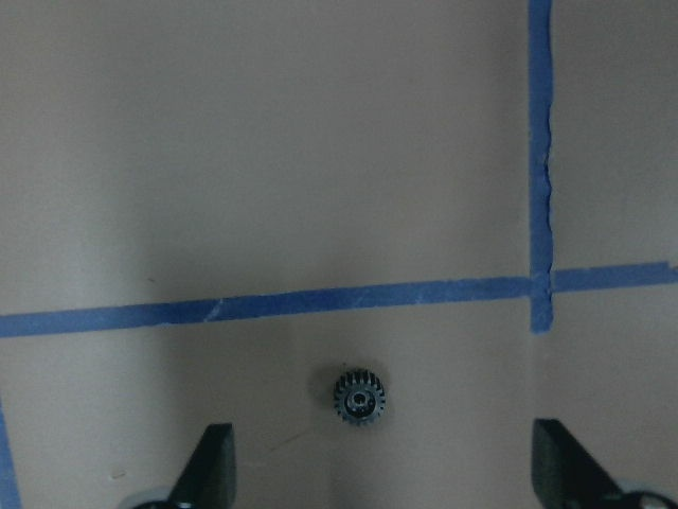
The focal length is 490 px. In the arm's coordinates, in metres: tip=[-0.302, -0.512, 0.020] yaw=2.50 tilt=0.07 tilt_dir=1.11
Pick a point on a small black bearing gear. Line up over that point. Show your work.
Small black bearing gear: at (358, 389)
Where the gripper would land: (372, 387)
Gap right in the image ≈ -0.006 m
Gap up in the image ≈ -0.001 m
Image right, in the arm's axes = (cos(yaw), sin(yaw)) = (cos(2.50), sin(2.50)) = (-0.801, 0.598)
Image up, in the arm's axes = (-sin(yaw), cos(yaw)) = (-0.598, -0.801)
Move = gap right · image right + gap up · image up = -0.006 · (-0.801, 0.598) + (-0.001) · (-0.598, -0.801) = (0.005, -0.003) m
Target = tip + move = (-0.302, -0.512) + (0.005, -0.003) = (-0.297, -0.515) m
Distance to move = √(0.005² + (-0.003)²) = 0.006 m
Lined up before moving (within 0.02 m)? 0.006 < 0.02, so yes
